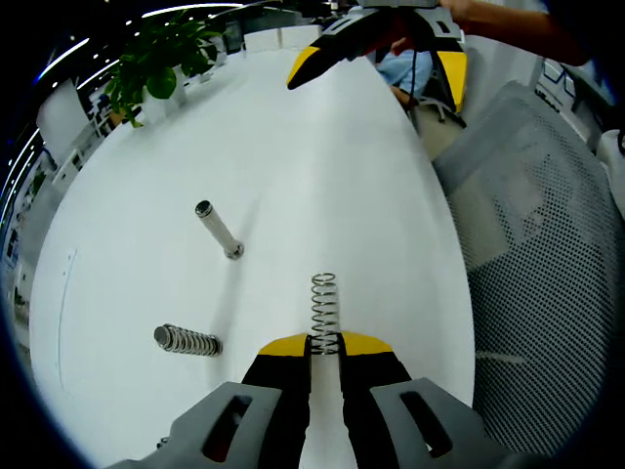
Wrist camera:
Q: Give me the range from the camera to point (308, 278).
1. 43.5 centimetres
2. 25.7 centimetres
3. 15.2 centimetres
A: 3
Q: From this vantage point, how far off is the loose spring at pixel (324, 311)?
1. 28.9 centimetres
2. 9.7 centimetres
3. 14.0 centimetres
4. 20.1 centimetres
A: 3
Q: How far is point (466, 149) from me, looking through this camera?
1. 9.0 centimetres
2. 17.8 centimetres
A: 2
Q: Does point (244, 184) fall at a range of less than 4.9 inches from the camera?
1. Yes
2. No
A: 2
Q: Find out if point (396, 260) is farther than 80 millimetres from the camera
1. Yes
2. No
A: 1
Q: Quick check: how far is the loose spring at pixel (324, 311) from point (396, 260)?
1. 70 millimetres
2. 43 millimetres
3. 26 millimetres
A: 1
